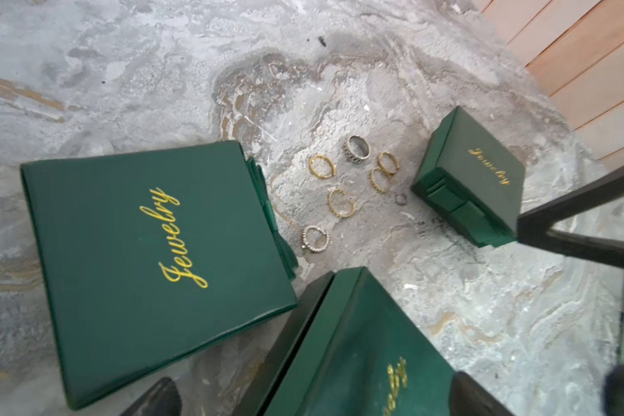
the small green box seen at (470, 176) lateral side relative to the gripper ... Right.
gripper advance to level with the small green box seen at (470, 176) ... 144 mm.
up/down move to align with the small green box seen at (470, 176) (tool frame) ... 24 mm up.
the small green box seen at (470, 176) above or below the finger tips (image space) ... Above.
